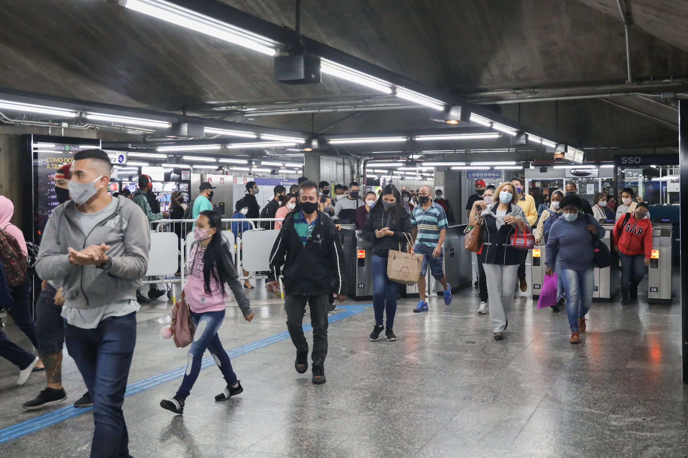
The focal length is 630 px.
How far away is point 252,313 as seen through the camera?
5.23 m

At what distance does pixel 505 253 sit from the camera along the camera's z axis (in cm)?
707

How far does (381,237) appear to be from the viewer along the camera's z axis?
7.20 m

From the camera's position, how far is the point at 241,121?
13648 millimetres

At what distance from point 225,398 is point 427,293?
6349 millimetres

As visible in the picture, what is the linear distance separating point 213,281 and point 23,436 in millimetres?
1644

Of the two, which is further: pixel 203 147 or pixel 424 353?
pixel 203 147

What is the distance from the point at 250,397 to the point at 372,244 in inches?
219

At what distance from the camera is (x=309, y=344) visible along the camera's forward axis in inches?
277

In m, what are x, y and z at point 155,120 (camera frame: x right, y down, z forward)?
(-2.88, -1.67, 9.62)

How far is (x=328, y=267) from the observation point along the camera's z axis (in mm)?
5555

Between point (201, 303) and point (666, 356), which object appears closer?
point (201, 303)

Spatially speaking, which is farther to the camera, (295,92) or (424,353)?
(295,92)

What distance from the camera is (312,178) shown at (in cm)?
1978

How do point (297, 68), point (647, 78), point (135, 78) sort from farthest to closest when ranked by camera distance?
point (135, 78)
point (647, 78)
point (297, 68)

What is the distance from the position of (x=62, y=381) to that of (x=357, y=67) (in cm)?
414

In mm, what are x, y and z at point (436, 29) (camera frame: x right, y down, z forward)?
(1349, -2914, 9203)

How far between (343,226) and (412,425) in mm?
6835

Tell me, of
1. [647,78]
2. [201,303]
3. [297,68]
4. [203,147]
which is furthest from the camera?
[203,147]

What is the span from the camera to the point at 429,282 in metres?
10.8

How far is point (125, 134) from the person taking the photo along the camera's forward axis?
1862cm

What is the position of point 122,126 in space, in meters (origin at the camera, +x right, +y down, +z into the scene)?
(-4.36, -2.02, 12.37)

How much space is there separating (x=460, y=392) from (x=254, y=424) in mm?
1742
